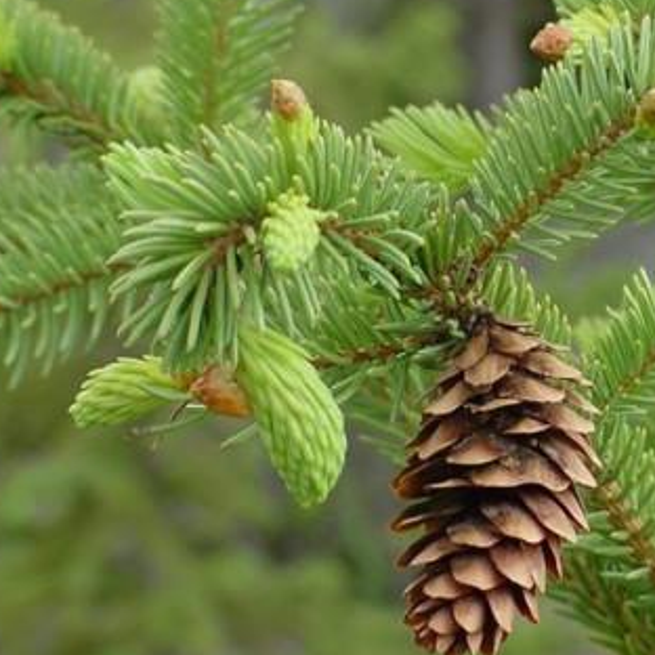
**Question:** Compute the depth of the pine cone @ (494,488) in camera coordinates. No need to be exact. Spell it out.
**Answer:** thirty-six centimetres

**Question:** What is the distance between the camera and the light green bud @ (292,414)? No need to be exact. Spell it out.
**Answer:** thirty-three centimetres

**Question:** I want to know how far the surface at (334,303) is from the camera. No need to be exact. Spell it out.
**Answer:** thirty-seven centimetres

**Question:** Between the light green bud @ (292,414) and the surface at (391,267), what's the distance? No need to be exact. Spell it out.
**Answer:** four centimetres

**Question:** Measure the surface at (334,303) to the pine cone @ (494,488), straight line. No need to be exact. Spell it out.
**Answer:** four centimetres

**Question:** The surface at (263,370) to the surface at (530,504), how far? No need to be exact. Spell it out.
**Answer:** five centimetres

